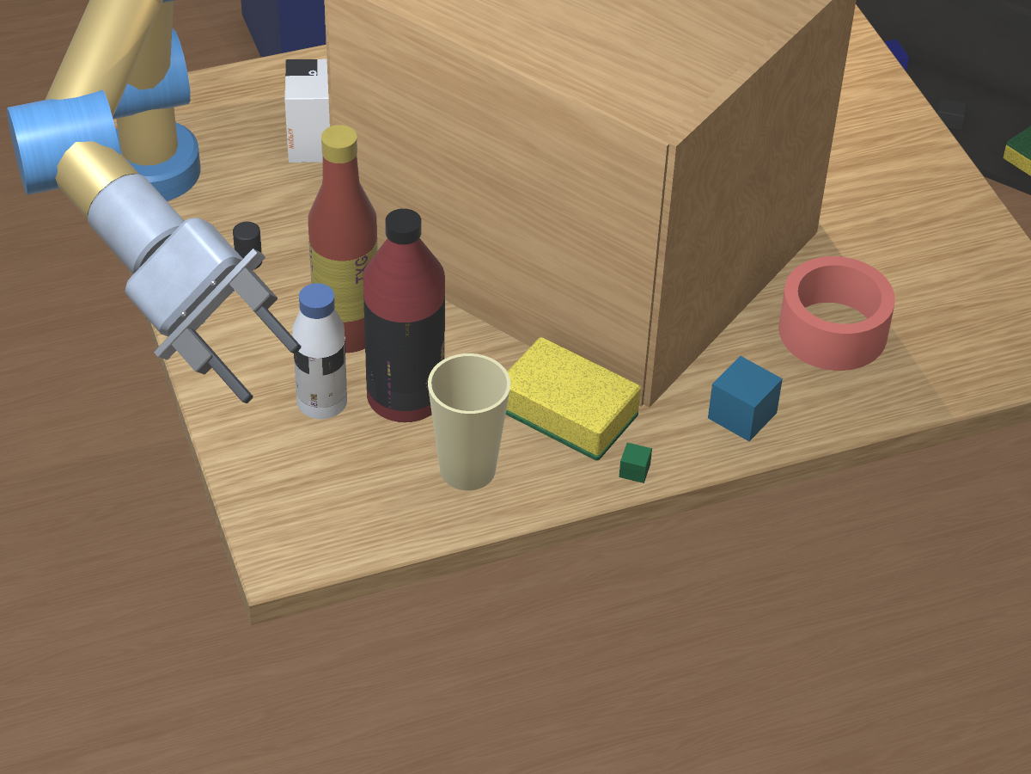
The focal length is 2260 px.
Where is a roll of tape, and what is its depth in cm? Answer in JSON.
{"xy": [829, 336], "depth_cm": 202.1}
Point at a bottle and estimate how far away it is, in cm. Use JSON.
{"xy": [403, 320], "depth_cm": 190.0}
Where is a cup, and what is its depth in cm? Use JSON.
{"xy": [468, 417], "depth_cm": 185.9}
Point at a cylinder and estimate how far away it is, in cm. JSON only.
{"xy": [247, 238], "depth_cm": 208.9}
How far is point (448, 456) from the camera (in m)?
1.910
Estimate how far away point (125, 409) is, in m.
3.119
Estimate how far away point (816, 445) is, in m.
1.987
